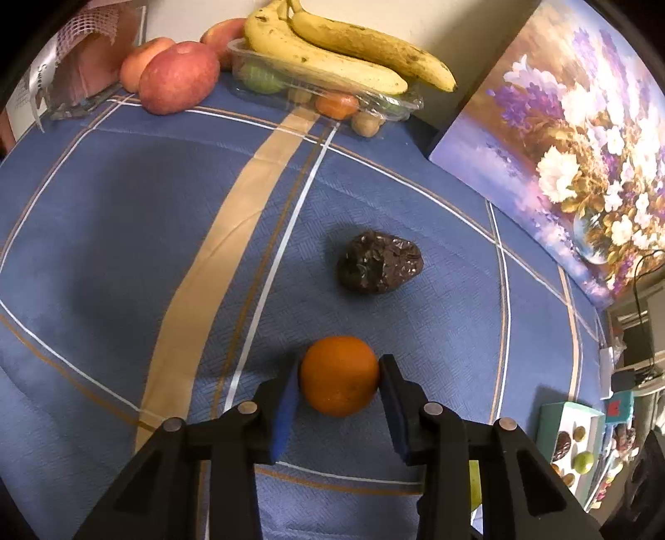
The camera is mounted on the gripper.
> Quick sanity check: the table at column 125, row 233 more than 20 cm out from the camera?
no
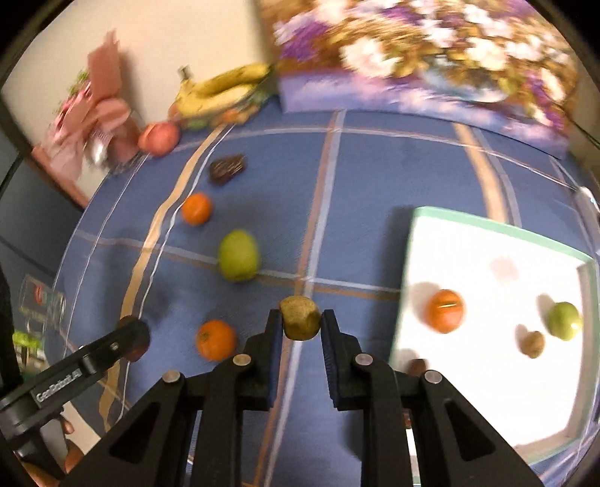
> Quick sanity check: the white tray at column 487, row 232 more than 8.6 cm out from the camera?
yes
